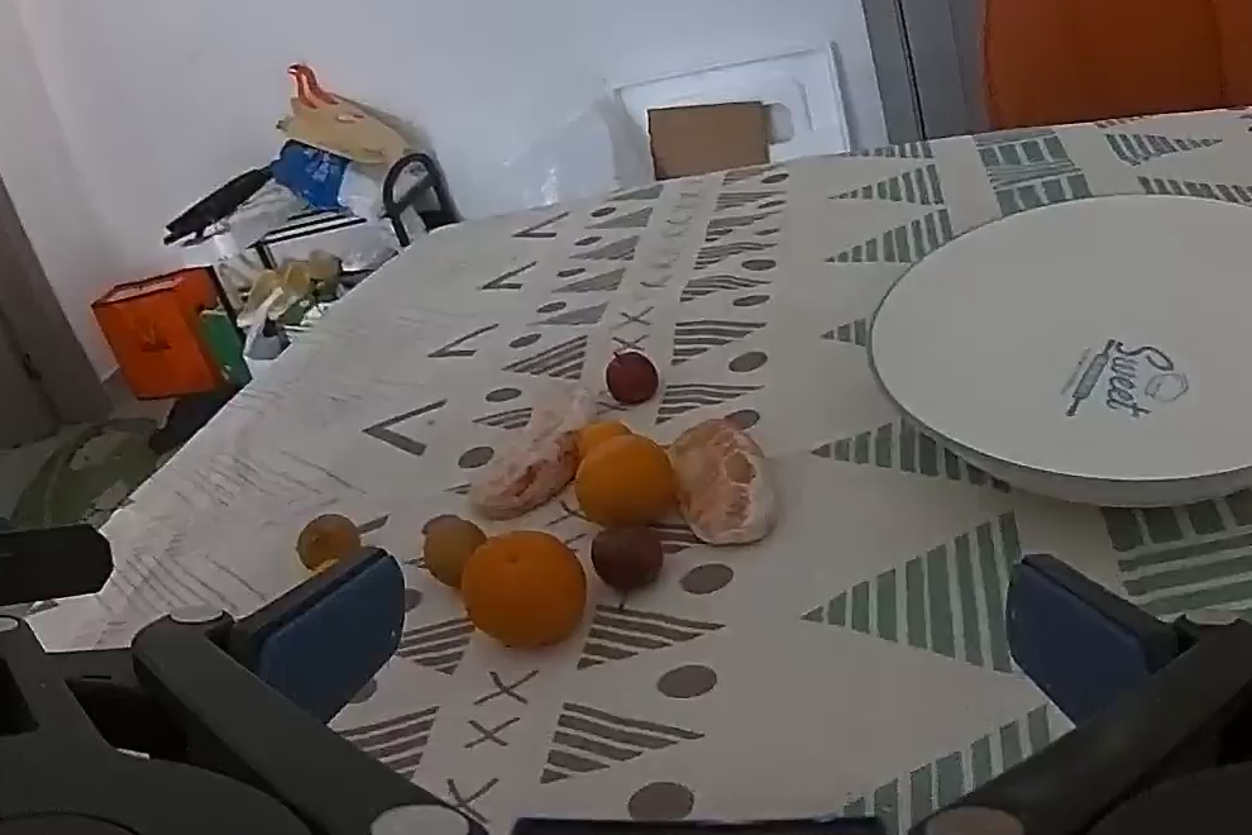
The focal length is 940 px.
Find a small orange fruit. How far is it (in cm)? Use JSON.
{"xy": [521, 583], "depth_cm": 29.6}
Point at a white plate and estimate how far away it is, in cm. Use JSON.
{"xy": [1153, 349], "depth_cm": 34.1}
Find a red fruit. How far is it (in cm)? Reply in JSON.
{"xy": [634, 378], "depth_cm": 42.4}
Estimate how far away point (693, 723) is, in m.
0.257
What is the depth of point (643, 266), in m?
0.579
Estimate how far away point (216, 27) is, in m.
1.915
